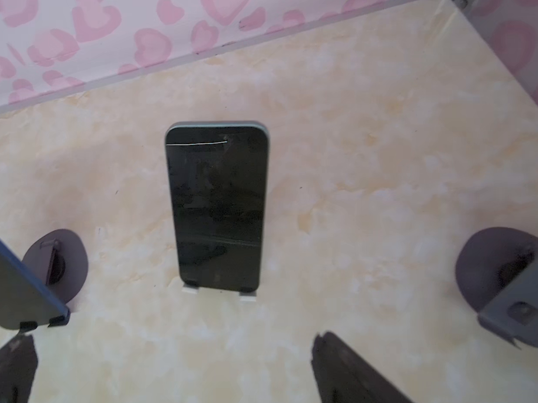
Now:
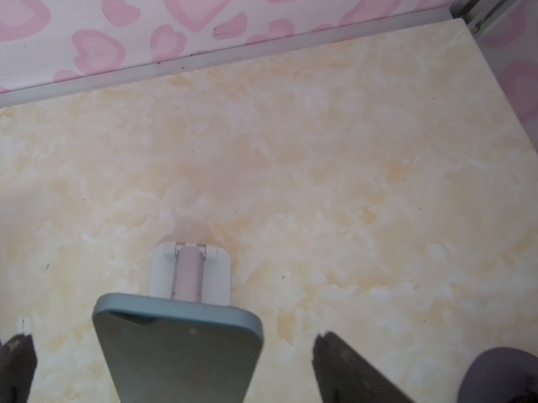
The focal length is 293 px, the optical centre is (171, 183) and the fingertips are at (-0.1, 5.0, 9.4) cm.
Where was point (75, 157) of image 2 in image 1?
[136, 119]
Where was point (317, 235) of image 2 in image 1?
[328, 156]
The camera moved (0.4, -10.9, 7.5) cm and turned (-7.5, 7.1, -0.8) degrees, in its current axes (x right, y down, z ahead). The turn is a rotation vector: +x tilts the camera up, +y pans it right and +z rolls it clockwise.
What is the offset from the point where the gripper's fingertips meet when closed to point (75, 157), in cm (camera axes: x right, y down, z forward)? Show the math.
Same point in image 1: (136, 119)
Lens distortion: small
Without the rotation = (136, 119) rotated by (7.5, -7.1, 0.8) degrees = (97, 75)
Shift in y = 75 − 157 = -82 px
Pixels from centre = 75 − 183 = -108 px
Depth = (focal length × move down − pixels from centre × move ahead) ÷ shift = (293 × (-10.9) − (-108) × 7.5) ÷ (-82) = (-3193.7 − (-810)) ÷ (-82) = -2383.7 ÷ (-82) = 29.1 cm
Right of the camera ≈ -9.5 cm
Down from the camera ≈ -2.4 cm
From the fingertips = (right, down, depth) − fingertips = (-9.5, -2.4, 29.1) − (-0.1, 5.0, 9.4) = (-9.4, -7.4, 19.7) cm
Between the fingers? no
